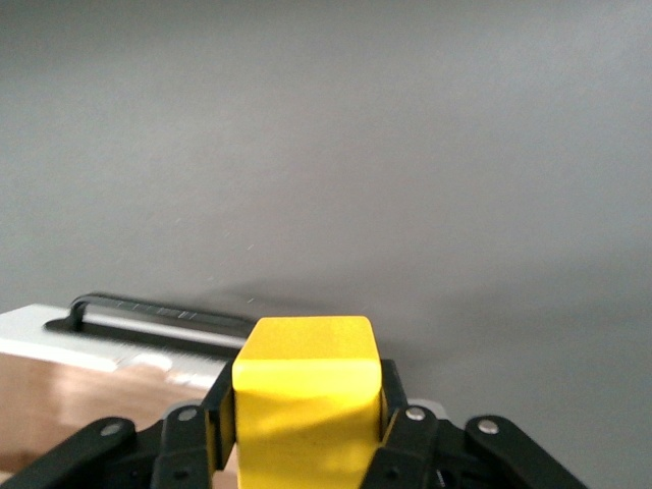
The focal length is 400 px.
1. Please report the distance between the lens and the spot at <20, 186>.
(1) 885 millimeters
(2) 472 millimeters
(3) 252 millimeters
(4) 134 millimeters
(2) 472 millimeters
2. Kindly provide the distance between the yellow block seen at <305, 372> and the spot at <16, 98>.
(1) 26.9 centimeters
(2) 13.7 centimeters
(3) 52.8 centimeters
(3) 52.8 centimeters
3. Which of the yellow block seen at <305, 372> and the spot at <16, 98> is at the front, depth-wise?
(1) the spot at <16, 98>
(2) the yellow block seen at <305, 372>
(2) the yellow block seen at <305, 372>
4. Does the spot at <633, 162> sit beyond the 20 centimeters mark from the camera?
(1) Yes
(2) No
(1) Yes
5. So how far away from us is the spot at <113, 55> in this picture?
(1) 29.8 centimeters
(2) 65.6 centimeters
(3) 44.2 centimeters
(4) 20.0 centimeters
(3) 44.2 centimeters
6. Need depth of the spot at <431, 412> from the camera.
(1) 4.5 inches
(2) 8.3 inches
(1) 4.5 inches
